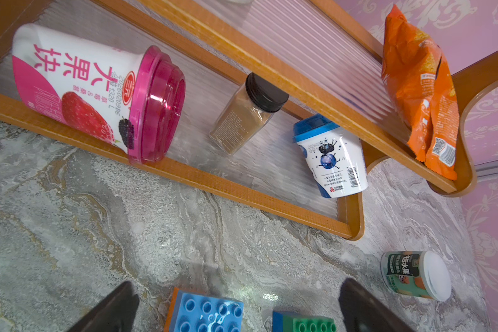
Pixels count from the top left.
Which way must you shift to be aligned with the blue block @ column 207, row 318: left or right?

Left

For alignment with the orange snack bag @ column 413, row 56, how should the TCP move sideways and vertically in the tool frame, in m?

0.168 m right; 0.088 m up

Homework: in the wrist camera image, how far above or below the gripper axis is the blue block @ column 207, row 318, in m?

0.110 m down

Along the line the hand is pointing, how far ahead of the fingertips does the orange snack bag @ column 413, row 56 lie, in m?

0.165 m

